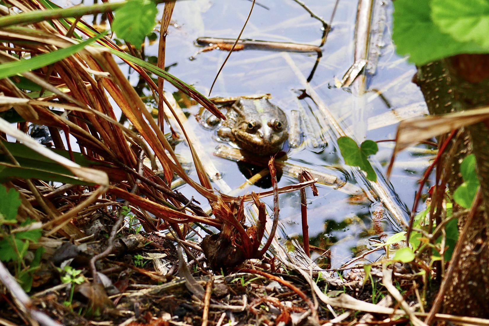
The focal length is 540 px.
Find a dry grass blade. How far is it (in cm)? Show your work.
Location: (190, 277)
Opposite edges: (178, 246), (201, 300)
Apparent span = sqrt((201 - 178)**2 + (300 - 246)**2) = 59 px
True span ~ 4.5 cm
Distance = focal length * true span / apparent span = 540 * 4.5 / 59 = 41.2 cm
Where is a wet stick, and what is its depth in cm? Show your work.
Location: (304, 217)
Opposite edges: (300, 173), (308, 256)
Apparent span = sqrt((308 - 300)**2 + (256 - 173)**2) = 83 px
True span ~ 8.3 cm
Distance = focal length * true span / apparent span = 540 * 8.3 / 83 = 54.0 cm
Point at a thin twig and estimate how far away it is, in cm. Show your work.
Location: (115, 227)
Opposite edges: (94, 282), (143, 151)
Apparent span = sqrt((143 - 94)**2 + (282 - 151)**2) = 140 px
True span ~ 10.9 cm
Distance = focal length * true span / apparent span = 540 * 10.9 / 140 = 42.0 cm
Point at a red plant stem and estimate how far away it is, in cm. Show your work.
Location: (424, 181)
Opposite edges: (406, 237), (452, 130)
Apparent span = sqrt((452 - 406)**2 + (237 - 130)**2) = 116 px
True span ~ 8.6 cm
Distance = focal length * true span / apparent span = 540 * 8.6 / 116 = 40.0 cm
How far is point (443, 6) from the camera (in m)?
0.300
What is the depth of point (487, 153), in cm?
32.4
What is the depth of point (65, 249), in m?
0.397
